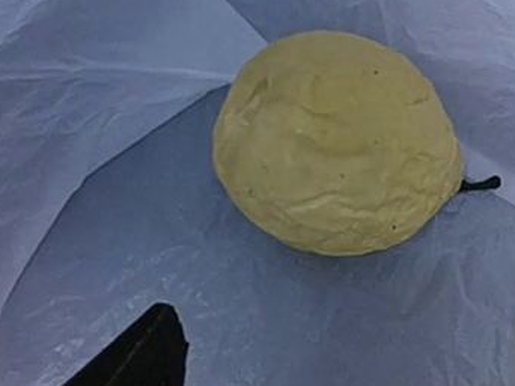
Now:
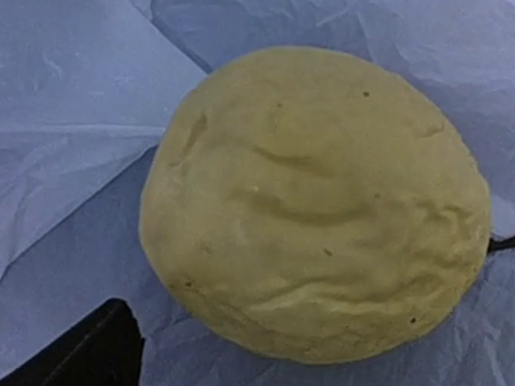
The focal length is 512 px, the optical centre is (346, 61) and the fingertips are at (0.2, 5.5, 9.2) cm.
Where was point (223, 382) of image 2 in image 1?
[255, 266]
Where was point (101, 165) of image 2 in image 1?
[171, 100]
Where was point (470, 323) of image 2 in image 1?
[443, 243]
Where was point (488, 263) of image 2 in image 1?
[461, 199]
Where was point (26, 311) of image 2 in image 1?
[100, 210]
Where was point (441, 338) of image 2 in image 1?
[420, 250]
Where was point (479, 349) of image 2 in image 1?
[448, 263]
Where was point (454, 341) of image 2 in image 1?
[429, 254]
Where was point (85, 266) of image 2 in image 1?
[153, 177]
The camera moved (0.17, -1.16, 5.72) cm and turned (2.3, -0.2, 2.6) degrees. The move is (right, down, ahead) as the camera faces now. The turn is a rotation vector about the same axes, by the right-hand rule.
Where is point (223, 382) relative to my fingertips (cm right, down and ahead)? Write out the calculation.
Same point in image 1: (255, 266)
Lens distortion: too large to triangulate
Estimated depth ~ 11.5 cm
Right of the camera ~ -3.3 cm
Down from the camera ~ 8.5 cm
From the fingertips = (right, down, depth) - fingertips = (-3.3, 8.5, 11.5) - (0.2, 5.5, 9.2) = (-3.5, 3.0, 2.3) cm
Between the fingers? no
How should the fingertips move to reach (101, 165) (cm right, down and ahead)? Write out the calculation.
Same point in image 1: (171, 100)
Lens distortion: too large to triangulate
Estimated depth ~ 14.5 cm
Right of the camera ~ -7.6 cm
Down from the camera ~ 3.2 cm
From the fingertips = (right, down, depth) - fingertips = (-7.6, 3.2, 14.5) - (0.2, 5.5, 9.2) = (-7.8, -2.3, 5.3) cm
Between the fingers? no
